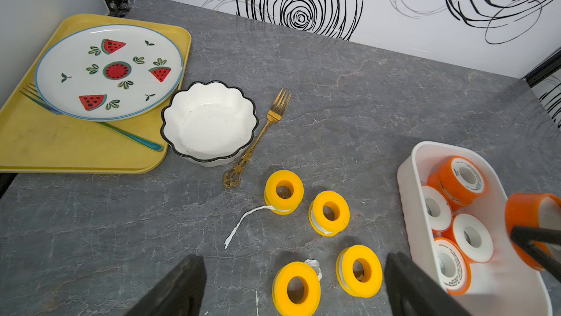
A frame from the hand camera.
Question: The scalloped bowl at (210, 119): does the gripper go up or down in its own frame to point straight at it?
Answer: Down.

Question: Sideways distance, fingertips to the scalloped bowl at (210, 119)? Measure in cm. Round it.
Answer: Left 14 centimeters.

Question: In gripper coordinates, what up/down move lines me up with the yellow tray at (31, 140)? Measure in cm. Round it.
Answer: Down 6 centimeters.

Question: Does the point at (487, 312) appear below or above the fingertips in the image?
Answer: Below.

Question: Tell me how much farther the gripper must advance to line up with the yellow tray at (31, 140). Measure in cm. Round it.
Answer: Approximately 22 centimeters.

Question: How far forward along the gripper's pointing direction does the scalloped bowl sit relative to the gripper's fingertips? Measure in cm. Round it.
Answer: Approximately 29 centimeters.

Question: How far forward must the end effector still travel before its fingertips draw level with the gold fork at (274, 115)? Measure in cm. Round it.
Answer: Approximately 33 centimeters.

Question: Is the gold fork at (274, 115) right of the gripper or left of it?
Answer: Left.

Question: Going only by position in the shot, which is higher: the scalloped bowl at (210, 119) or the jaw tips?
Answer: The scalloped bowl at (210, 119).

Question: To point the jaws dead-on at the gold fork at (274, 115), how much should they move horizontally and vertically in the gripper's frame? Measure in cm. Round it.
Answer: Left 4 centimeters, down 7 centimeters.

